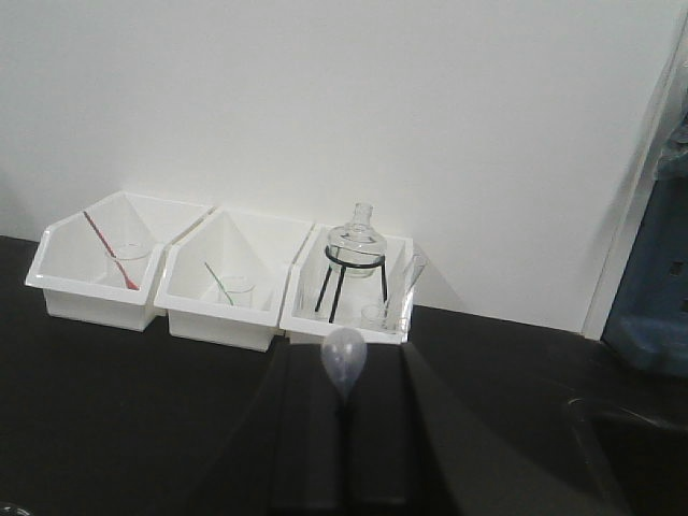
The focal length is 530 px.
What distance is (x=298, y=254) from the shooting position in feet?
2.379

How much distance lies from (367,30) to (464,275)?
1.310 ft

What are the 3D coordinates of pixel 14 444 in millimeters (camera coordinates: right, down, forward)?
(-305, 188, 496)

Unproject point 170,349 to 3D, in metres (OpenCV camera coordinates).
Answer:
(-0.216, 0.134, 0.666)

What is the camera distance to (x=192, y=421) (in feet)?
1.814

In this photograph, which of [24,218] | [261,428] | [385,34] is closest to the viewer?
[261,428]

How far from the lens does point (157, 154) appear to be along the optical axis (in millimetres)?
827

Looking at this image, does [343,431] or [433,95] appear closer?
[343,431]

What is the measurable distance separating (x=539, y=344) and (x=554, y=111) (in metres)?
0.345

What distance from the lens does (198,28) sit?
2.468ft

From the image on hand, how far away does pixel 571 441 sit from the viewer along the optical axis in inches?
23.94

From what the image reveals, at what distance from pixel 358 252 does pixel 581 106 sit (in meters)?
0.375

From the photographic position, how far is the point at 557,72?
72.6 cm

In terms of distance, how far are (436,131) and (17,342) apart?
0.611 meters

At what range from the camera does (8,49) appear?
790mm

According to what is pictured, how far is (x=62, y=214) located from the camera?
881mm

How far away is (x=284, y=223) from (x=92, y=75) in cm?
35.6

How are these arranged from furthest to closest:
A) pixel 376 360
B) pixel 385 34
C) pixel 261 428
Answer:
1. pixel 385 34
2. pixel 376 360
3. pixel 261 428

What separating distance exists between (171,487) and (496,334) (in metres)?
0.527

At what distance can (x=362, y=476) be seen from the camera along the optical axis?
8.0 cm

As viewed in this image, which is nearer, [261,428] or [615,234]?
[261,428]

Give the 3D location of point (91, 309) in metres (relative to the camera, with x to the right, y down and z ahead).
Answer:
(-0.322, 0.085, 0.684)

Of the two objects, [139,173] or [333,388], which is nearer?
[333,388]
